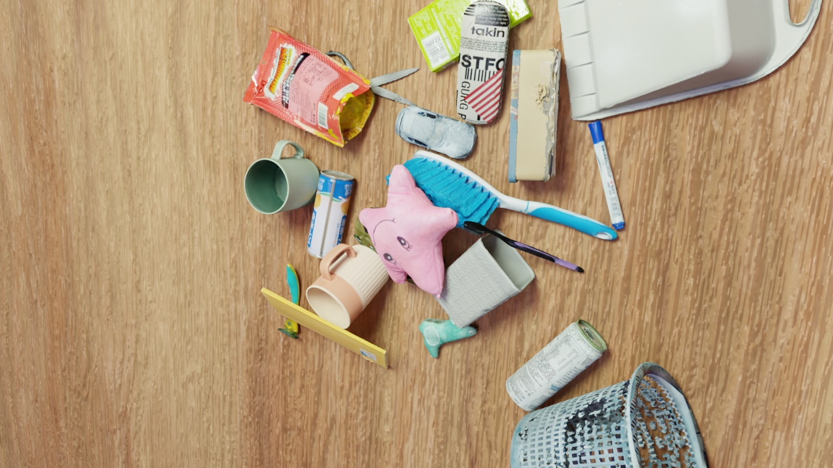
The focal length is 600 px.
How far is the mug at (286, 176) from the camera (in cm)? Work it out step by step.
Opposite edges: (244, 177), (319, 176)
Physical size across the view ~ 11.7 cm
Size in pixels = sqrt((319 - 244)**2 + (177 - 176)**2) = 75 px
Depth = focal length * physical size / size in pixels = 600 * 11.7 / 75 = 93.6 cm
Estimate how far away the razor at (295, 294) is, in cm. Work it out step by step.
Opposite edges: (295, 269), (288, 336)
Physical size across the view ~ 11.4 cm
Size in pixels = sqrt((295 - 288)**2 + (336 - 269)**2) = 67 px
Depth = focal length * physical size / size in pixels = 600 * 11.4 / 67 = 102.1 cm
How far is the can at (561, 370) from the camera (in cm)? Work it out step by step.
Opposite edges: (512, 400), (597, 331)
Physical size across the view ~ 15.4 cm
Size in pixels = sqrt((597 - 512)**2 + (400 - 331)**2) = 109 px
Depth = focal length * physical size / size in pixels = 600 * 15.4 / 109 = 84.8 cm
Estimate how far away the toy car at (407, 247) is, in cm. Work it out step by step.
Opposite edges: (360, 221), (455, 221)
Physical size across the view ~ 14.7 cm
Size in pixels = 455 - 360 = 95 px
Depth = focal length * physical size / size in pixels = 600 * 14.7 / 95 = 92.8 cm
